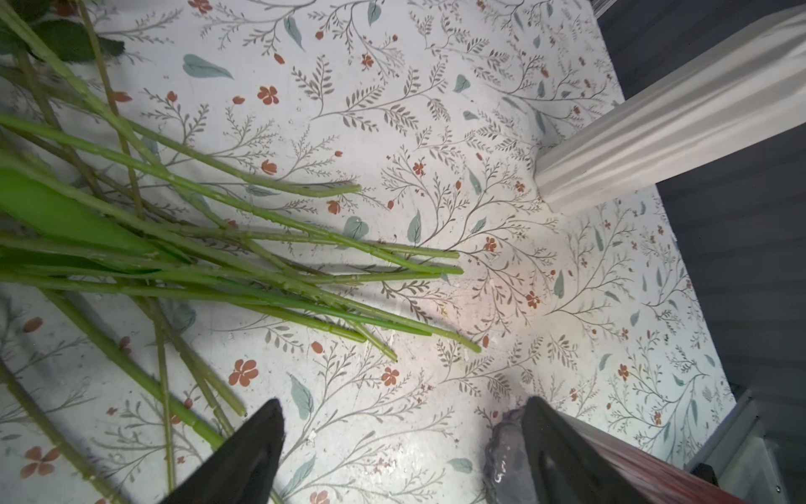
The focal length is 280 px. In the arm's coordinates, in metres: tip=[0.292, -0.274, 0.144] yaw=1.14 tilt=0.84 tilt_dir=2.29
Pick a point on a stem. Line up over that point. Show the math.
Stem: at (71, 454)
Going straight down, the gripper lands at: (327, 376)
Offset right in the image ≈ -0.130 m
Offset up in the image ≈ -0.029 m
Image right, in the arm's axes = (cos(yaw), sin(yaw)) = (cos(1.14), sin(1.14)) = (0.418, 0.909)
Image up, in the arm's axes = (-sin(yaw), cos(yaw)) = (-0.909, 0.418)
Move = offset right * image right + offset up * image up = -0.130 * (0.418, 0.909) + (-0.029) * (-0.909, 0.418) = (-0.028, -0.130) m
New position = tip + move = (0.292, -0.274) + (-0.028, -0.130) = (0.264, -0.404) m
Distance to move = sqrt((-0.028)^2 + (-0.130)^2) = 0.133 m
Lined up before the move (within 0.02 m)? 0.133 >= 0.02, so no
